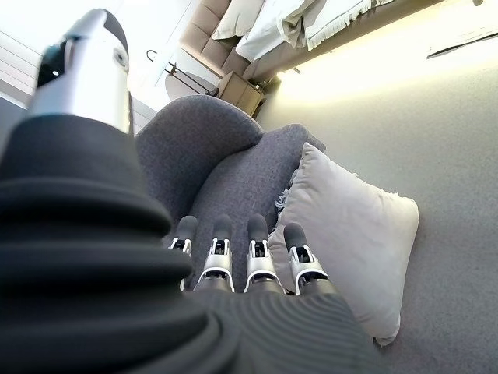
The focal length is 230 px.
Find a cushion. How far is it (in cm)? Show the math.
Location: (350, 233)
Endpoints: (282, 210), (405, 277)
Size in pixels = sqrt((405 - 282)^2 + (277 - 210)^2) = 140 px
Physical size ≈ 36.4 cm
Distance = focal length * physical size / size in pixels = 230 * 36.4 / 140 = 59.8 cm
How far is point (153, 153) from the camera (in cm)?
104.8
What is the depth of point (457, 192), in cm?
61.2
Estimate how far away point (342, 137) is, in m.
1.054
